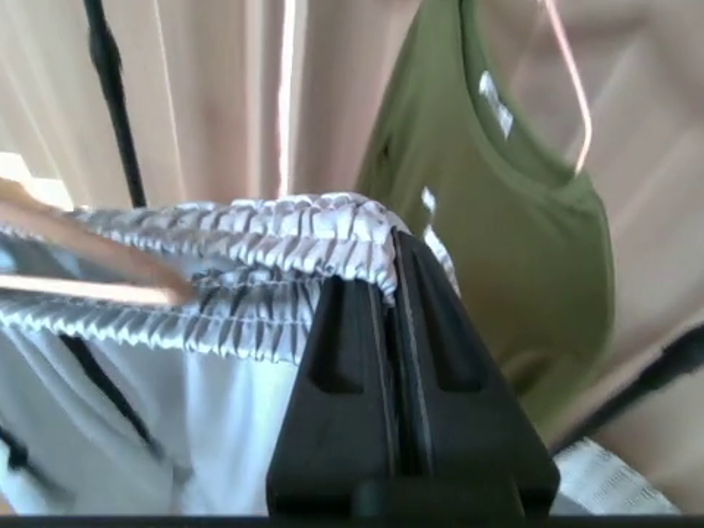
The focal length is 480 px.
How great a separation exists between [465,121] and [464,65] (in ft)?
0.158

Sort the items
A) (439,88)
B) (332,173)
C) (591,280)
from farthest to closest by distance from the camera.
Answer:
(332,173), (439,88), (591,280)

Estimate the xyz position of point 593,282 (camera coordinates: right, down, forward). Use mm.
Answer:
(136, 10, 267)

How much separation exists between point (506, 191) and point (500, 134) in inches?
1.67

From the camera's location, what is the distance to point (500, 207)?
349 millimetres

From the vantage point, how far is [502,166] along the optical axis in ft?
1.124

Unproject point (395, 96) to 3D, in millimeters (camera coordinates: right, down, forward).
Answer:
(49, -193, 541)

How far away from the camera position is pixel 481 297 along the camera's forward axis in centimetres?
38.8

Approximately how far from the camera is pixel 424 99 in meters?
0.471

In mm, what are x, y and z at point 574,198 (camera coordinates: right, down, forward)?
(129, -38, 274)

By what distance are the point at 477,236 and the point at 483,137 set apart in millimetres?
79

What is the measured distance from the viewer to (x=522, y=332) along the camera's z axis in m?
0.338

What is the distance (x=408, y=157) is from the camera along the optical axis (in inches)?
20.56

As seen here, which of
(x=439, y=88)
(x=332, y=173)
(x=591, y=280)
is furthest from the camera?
(x=332, y=173)

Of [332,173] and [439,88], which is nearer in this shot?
[439,88]

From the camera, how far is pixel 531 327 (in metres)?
0.327

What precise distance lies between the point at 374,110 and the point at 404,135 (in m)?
0.136

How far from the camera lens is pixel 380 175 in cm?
61.5

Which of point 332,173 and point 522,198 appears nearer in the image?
point 522,198

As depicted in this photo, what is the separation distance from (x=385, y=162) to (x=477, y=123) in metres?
0.234

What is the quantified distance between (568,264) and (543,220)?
3.4 centimetres

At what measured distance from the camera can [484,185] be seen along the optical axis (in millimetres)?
367
